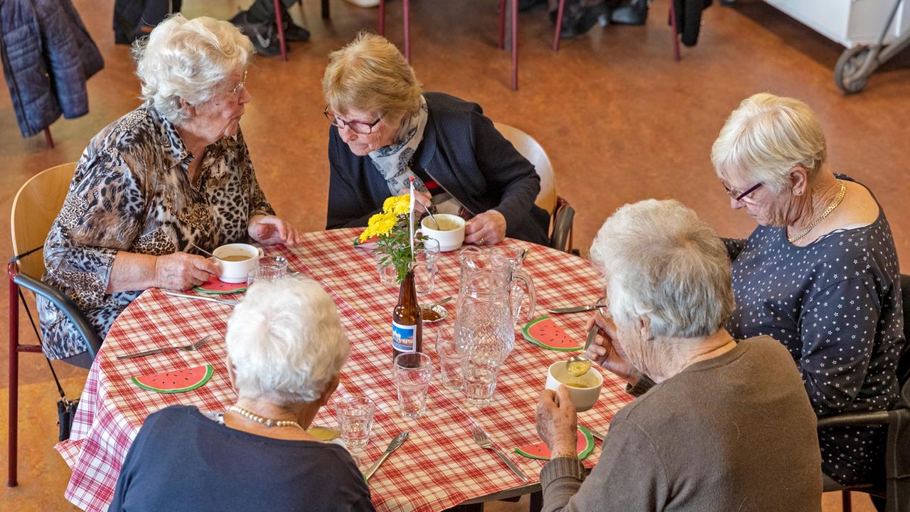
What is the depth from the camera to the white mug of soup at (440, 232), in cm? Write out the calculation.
Opposite edges: (420, 229), (465, 229)
True size parallel to the image plane ≈ 13.8 cm
Size in pixels = 465 − 420 = 45 px
Focal length ≈ 990 px
Distance from the camera = focal length × true size ÷ size in pixels = 990 × 13.8 ÷ 45 = 303.6 cm
